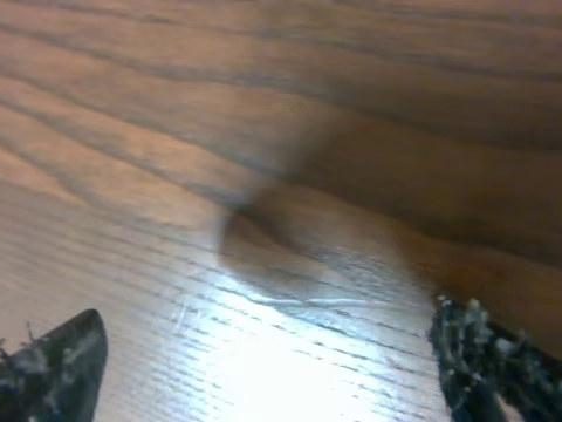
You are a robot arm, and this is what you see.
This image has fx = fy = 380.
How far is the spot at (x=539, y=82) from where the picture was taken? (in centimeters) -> 9.4 cm.
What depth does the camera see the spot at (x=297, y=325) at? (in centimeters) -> 12.0 cm.
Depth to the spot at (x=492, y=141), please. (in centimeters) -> 9.8 cm.
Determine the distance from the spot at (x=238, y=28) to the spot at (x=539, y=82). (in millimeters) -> 82 mm.
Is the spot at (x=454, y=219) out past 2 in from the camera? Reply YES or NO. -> YES.
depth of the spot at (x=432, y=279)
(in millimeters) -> 106 mm.
